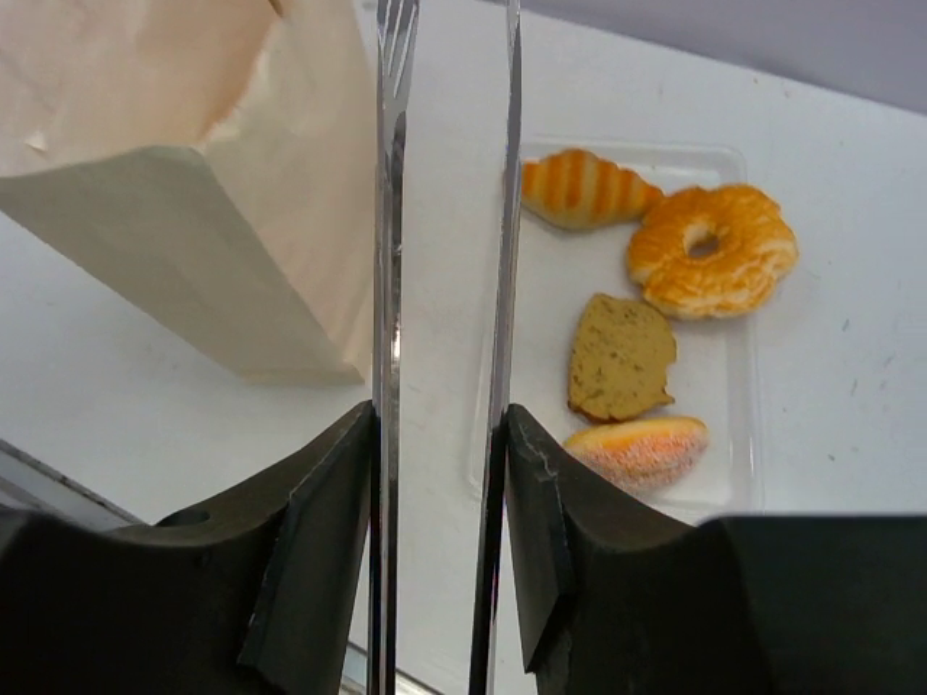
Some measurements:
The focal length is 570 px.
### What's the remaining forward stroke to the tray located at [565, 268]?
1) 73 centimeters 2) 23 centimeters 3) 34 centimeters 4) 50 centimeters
3

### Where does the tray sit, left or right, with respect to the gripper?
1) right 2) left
1

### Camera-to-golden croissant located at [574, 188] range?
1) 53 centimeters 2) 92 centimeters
1

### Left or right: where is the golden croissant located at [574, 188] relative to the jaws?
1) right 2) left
1

